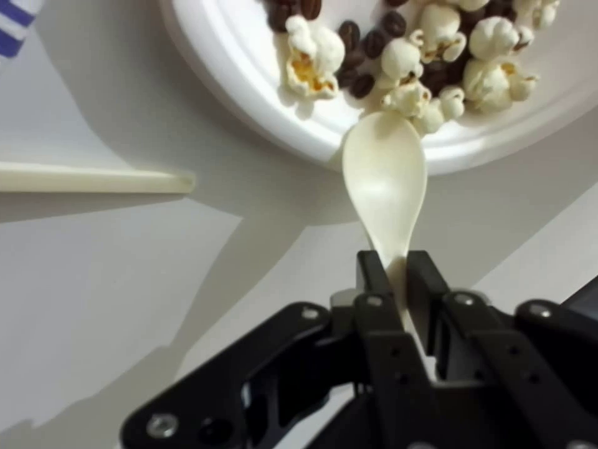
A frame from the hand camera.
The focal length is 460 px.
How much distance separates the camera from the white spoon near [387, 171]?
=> 18.2 centimetres.
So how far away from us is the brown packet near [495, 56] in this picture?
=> No brown packet in this image.
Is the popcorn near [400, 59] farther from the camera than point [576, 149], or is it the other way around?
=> Point [576, 149].
